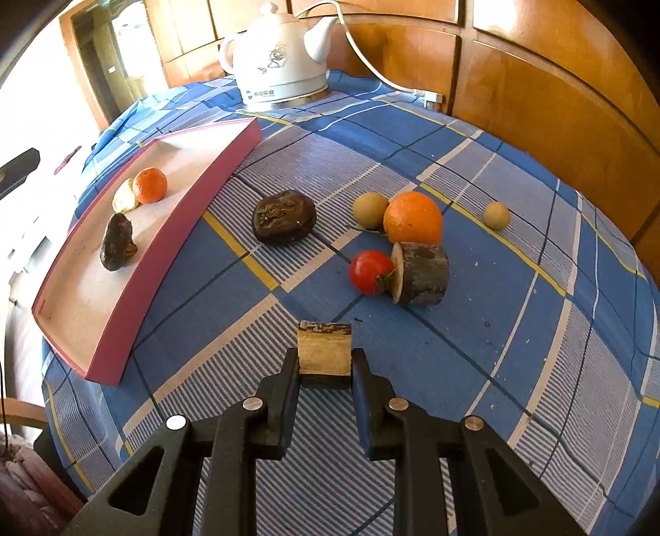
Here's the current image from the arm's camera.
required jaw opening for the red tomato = 2.5 centimeters
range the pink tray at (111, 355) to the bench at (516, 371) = 25.9 centimeters
